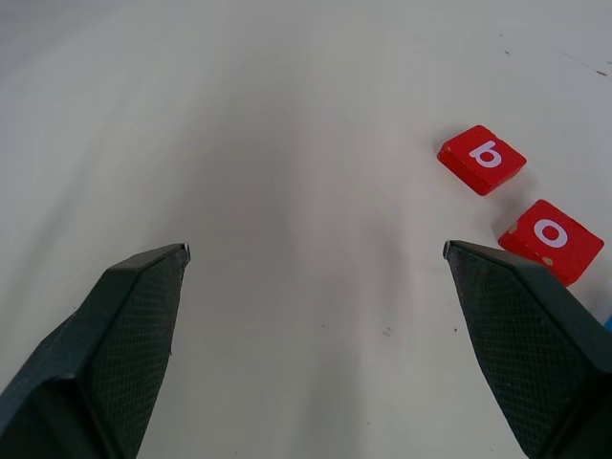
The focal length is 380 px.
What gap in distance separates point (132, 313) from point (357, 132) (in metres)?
0.162

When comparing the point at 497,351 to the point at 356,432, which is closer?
the point at 497,351

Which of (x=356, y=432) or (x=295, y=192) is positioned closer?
(x=356, y=432)

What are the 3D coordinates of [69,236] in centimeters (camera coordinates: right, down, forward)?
(-9.9, 0.3, 16.0)

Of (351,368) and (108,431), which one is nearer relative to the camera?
(108,431)

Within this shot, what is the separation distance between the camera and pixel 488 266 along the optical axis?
8.2 cm

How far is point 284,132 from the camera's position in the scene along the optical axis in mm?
199

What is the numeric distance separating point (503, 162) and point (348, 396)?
0.441ft

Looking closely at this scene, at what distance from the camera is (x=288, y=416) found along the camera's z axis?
12.1 centimetres

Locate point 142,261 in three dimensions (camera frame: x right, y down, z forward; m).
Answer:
(-0.035, 0.007, 0.082)

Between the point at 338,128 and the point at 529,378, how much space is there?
0.523ft

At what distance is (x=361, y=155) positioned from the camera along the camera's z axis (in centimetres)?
19.2

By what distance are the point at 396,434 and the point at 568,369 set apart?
74 millimetres

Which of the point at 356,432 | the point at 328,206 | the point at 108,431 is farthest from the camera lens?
the point at 328,206

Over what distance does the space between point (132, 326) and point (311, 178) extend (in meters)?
0.125

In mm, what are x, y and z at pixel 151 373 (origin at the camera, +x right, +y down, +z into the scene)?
(-30, 29, 76)

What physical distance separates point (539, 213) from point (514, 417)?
122mm

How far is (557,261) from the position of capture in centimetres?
15.2

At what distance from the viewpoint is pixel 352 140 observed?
0.199 m

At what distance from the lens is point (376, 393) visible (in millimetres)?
127

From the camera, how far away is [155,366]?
7.8 centimetres

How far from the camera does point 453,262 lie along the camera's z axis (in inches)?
3.96

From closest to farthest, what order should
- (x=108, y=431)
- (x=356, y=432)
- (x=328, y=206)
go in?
(x=108, y=431) < (x=356, y=432) < (x=328, y=206)
